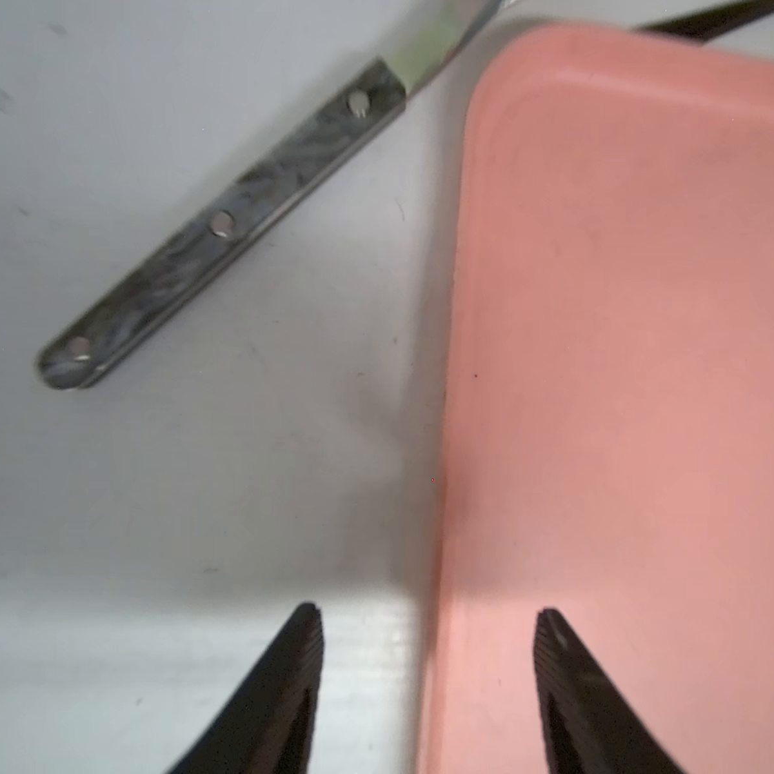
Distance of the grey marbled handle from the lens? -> 11.2 cm
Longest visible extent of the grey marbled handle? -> 11.6 cm
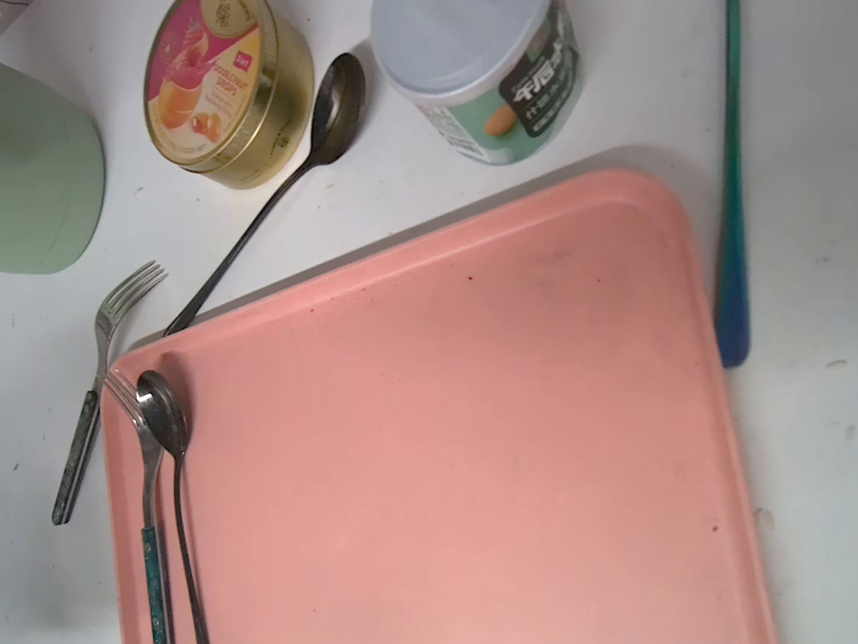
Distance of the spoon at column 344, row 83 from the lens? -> 26.0 cm
